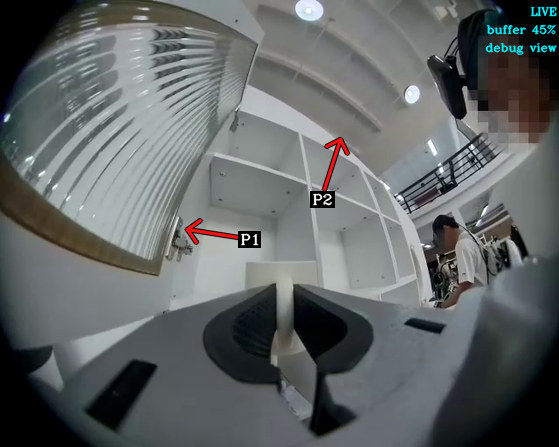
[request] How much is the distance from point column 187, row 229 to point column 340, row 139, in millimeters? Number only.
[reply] 5391
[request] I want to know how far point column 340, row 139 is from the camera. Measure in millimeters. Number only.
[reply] 4055
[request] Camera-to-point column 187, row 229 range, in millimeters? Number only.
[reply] 223
